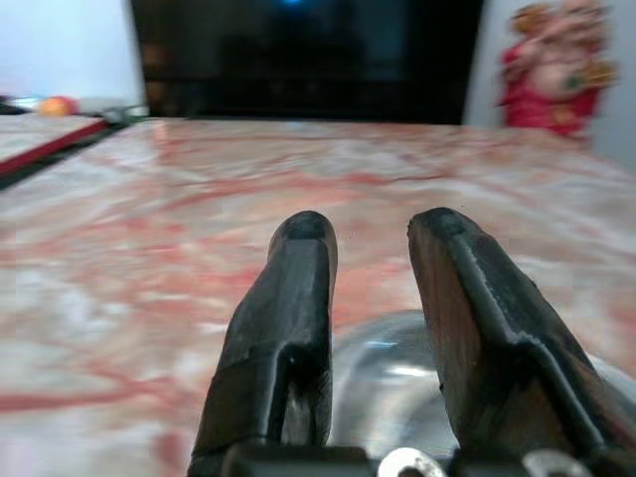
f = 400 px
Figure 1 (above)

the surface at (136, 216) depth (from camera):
17 in
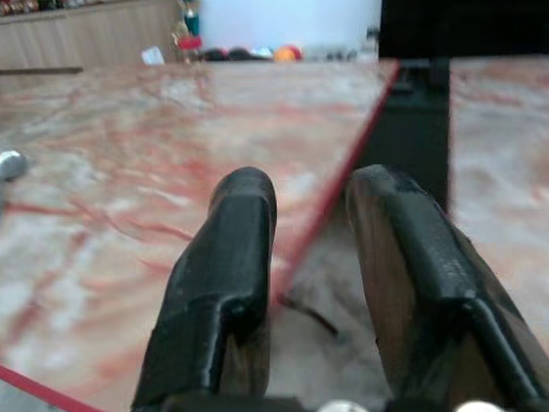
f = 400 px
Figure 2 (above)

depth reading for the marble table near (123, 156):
20 in
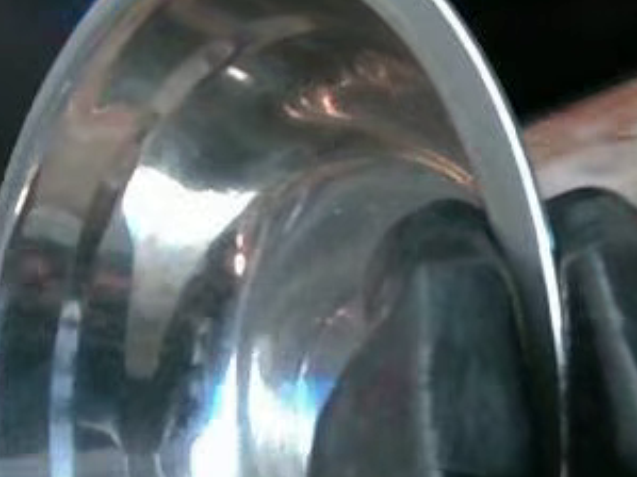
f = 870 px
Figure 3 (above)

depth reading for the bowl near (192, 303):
7 in
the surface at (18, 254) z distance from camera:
7 in
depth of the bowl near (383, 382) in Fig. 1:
8 in
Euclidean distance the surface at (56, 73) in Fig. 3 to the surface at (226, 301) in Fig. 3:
2 in
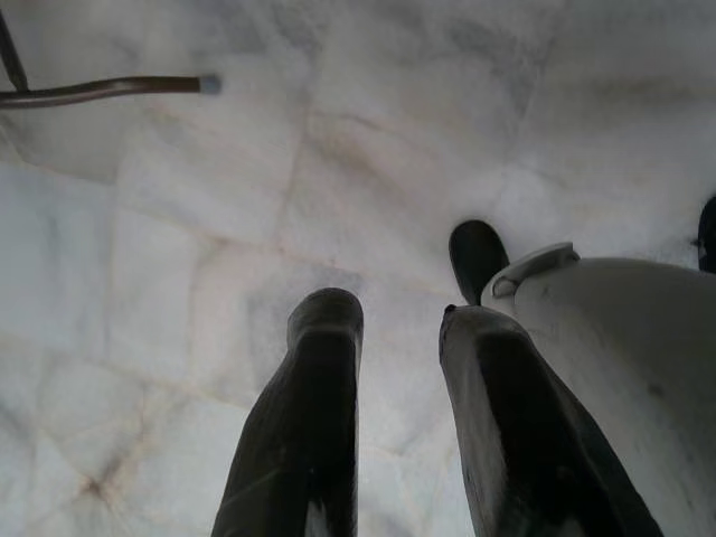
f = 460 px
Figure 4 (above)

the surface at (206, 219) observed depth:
27 in
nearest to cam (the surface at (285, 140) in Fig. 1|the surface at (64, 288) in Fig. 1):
the surface at (64, 288) in Fig. 1
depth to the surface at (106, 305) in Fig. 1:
12 in
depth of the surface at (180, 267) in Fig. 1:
14 in
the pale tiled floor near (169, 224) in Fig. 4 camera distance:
28 in
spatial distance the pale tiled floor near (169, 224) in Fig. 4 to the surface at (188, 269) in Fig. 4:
3 in
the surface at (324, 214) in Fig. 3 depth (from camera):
6 in
